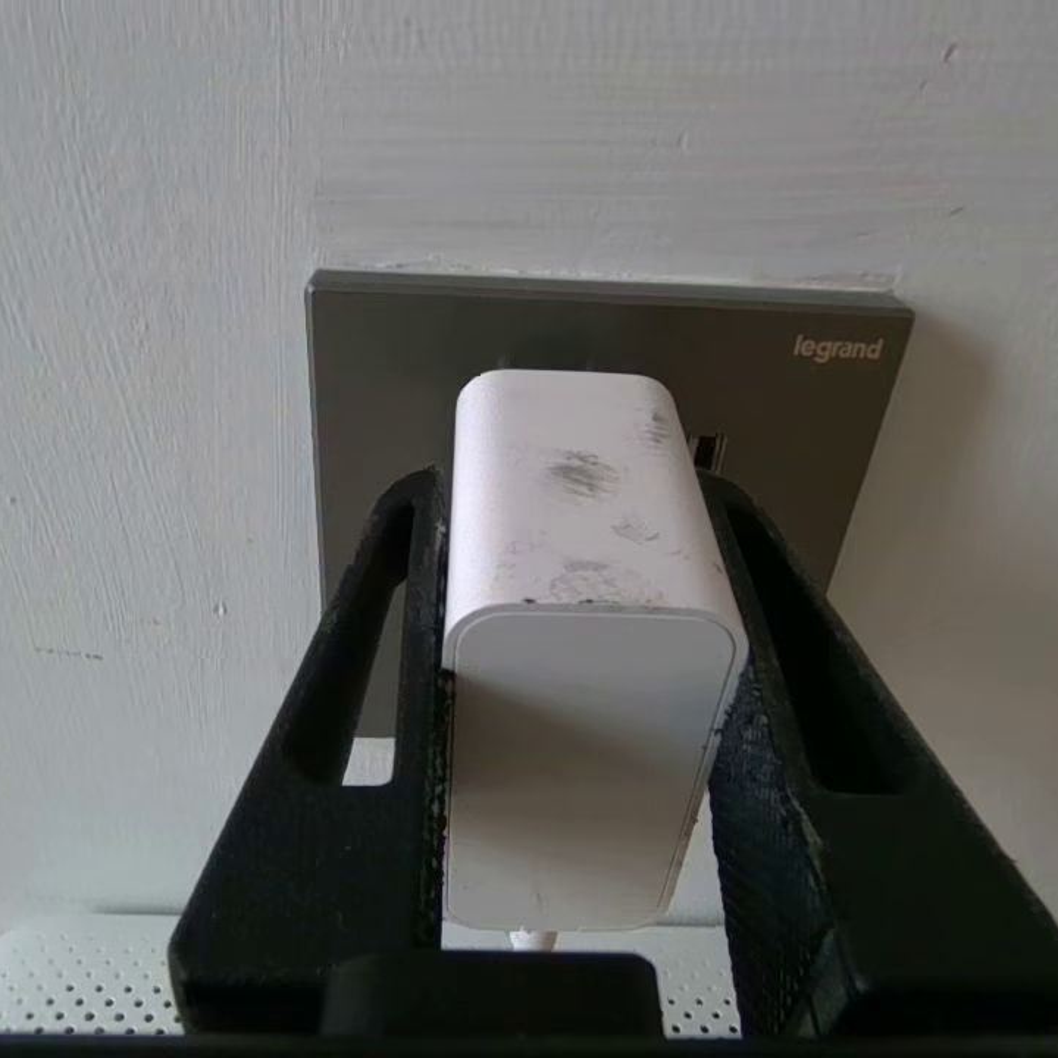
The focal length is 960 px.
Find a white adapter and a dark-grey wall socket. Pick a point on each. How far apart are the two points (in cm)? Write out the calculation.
White adapter: at (582, 707), depth ≈ 9.8 cm
Dark-grey wall socket: at (378, 384), depth ≈ 13.4 cm
Gap across the image ≈ 4.7 cm
Depth gap = 13.4 − 9.8 = 3.6 cm
Distance = √(gap across the image² + depth gap²) = √(4.7² + 3.6²) = 5.9 cm
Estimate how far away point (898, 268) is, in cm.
13.3
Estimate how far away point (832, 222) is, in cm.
12.9
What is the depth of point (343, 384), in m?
0.134
